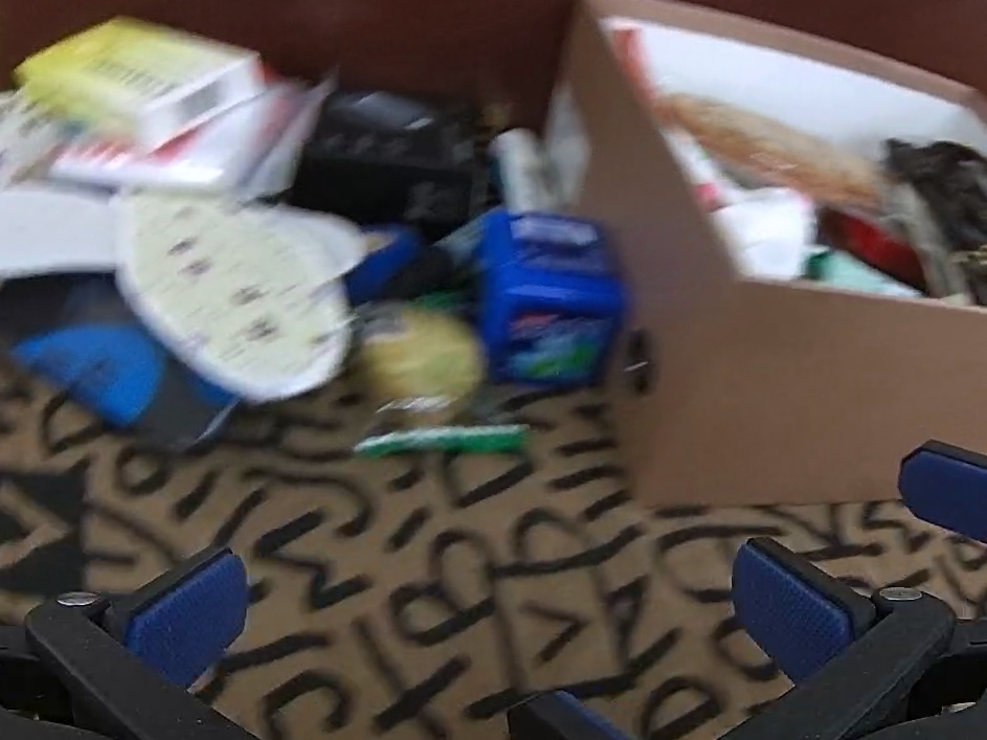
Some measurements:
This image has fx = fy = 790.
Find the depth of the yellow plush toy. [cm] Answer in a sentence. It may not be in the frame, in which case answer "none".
none

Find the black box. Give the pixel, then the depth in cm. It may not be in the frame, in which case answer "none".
x=394, y=157, 37.0 cm

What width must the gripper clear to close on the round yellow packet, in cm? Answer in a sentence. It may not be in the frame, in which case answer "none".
The estimated width of the round yellow packet is 5.3 cm.

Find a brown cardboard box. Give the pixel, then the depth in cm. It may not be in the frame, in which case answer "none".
x=859, y=408, 27.1 cm

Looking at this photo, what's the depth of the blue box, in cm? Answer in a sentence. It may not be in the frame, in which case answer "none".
The camera is separated from the blue box by 30.8 cm.

